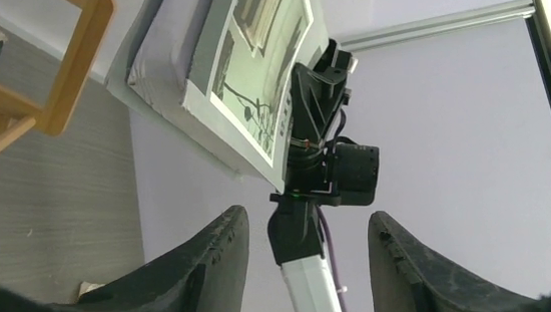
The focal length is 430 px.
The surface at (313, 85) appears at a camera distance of 39.5 cm.
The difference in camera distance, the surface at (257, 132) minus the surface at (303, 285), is -22.5 cm.
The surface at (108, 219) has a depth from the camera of 85.0 cm.
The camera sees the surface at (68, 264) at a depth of 71.1 cm.
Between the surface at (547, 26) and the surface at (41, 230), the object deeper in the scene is the surface at (547, 26).
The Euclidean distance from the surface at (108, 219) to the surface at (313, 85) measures 60.2 cm.
